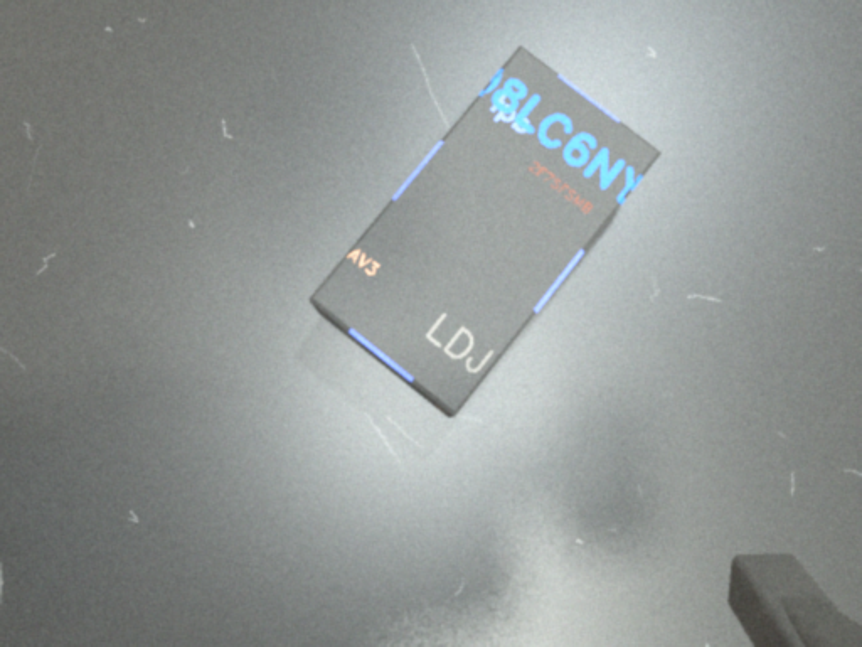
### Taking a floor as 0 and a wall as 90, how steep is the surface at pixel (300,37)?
0 degrees

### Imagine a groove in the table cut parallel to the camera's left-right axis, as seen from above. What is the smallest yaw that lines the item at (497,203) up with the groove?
51 degrees

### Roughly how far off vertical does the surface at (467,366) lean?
90 degrees

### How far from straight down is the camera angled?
8 degrees

